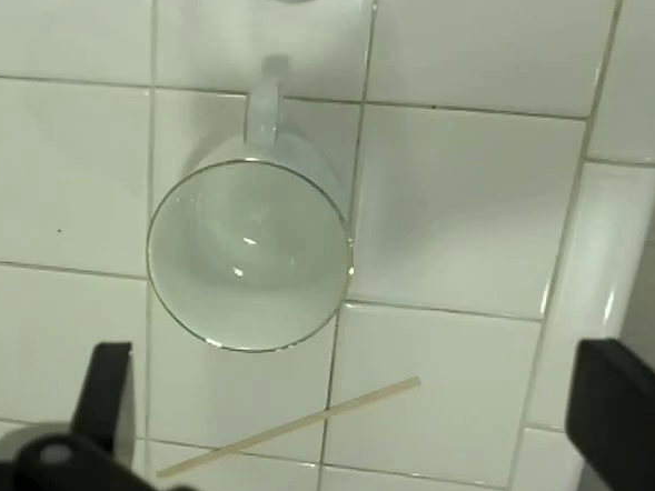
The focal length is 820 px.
Which is the more faraway one, the thin stick at pixel (x=288, y=428) or the spot at (x=651, y=52)? Answer in a sentence.
Answer: For the thin stick at pixel (x=288, y=428) versus the spot at (x=651, y=52), the deeper object is the thin stick at pixel (x=288, y=428).
The spot at (x=204, y=186) further away than the spot at (x=443, y=17)?
Answer: no
Could you estimate how far the mug at pixel (x=249, y=253) is from the camera, in centimetres? Answer in a sentence.
Answer: Looking through the camera, the mug at pixel (x=249, y=253) is about 38.3cm away.
I'd like the distance from the camera to the spot at (x=604, y=238). (Unit: centimetres) Answer in a sentence.
Answer: The depth of the spot at (x=604, y=238) is 44.6cm.
What's the z-distance of the spot at (x=138, y=16) from the camera, in centimetres? Answer in a sentence.
Answer: Judging by eye, the spot at (x=138, y=16) is 41.9cm from the camera.
What is the true 3D distance from the mug at pixel (x=249, y=253) to the thin stick at pixel (x=288, y=428), in centimetres? Reply in plain English.
Answer: Straight-line distance, the mug at pixel (x=249, y=253) to the thin stick at pixel (x=288, y=428): 15.4cm.
Distance of the spot at (x=49, y=127) from the lens, in centimetres? Answer in a sentence.
Answer: The range from the camera to the spot at (x=49, y=127) is 44.1cm.
camera to the spot at (x=557, y=337) distance pls
(Unit: centimetres) Answer in a sentence.
Answer: The spot at (x=557, y=337) appears at a camera distance of 46.4cm.
